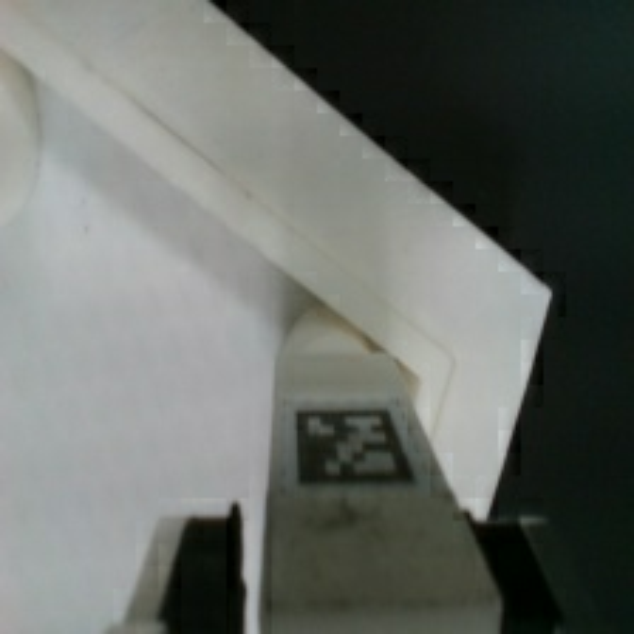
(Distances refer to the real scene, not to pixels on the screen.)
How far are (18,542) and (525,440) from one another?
174mm

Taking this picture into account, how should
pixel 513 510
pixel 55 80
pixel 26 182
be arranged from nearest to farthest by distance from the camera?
pixel 55 80 < pixel 26 182 < pixel 513 510

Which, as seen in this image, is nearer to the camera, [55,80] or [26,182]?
[55,80]

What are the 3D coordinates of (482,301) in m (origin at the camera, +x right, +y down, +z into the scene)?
(0.044, -0.002, 0.123)

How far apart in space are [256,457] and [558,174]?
11.4 cm

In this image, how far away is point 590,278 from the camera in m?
0.15

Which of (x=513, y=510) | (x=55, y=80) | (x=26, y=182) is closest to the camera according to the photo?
(x=55, y=80)

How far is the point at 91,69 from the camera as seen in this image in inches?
4.39

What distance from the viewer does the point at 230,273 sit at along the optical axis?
0.14 m

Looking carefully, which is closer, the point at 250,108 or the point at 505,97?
the point at 250,108

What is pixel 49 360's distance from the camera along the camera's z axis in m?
0.14

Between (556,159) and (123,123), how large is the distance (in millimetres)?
131

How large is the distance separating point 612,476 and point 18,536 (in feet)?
0.68

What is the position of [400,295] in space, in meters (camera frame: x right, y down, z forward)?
(0.022, -0.002, 0.122)

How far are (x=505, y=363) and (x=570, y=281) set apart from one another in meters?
0.04

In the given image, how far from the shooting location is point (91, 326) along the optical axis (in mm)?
145

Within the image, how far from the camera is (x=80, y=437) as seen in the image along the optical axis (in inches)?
5.84

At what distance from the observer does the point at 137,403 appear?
0.15 meters

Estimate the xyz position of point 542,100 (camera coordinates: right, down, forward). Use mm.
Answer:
(71, -38, 145)

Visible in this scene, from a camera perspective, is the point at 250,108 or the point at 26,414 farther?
the point at 26,414

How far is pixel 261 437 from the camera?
151mm

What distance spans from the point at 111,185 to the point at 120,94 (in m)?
0.03

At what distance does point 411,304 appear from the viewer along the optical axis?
0.400ft
